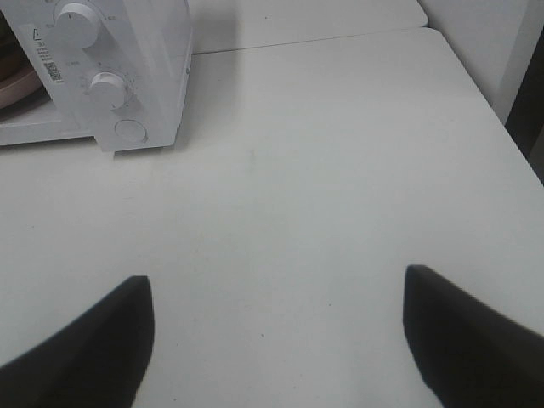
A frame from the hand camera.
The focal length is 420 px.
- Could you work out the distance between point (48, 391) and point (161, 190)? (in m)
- approximately 0.451 m
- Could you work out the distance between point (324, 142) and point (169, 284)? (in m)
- approximately 0.255 m
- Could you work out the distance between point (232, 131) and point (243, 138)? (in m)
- approximately 0.023 m
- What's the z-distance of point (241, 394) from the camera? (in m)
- approximately 0.345 m
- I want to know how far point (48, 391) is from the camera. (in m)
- approximately 0.066 m
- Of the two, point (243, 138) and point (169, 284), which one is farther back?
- point (243, 138)
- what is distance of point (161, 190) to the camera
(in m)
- approximately 0.506 m
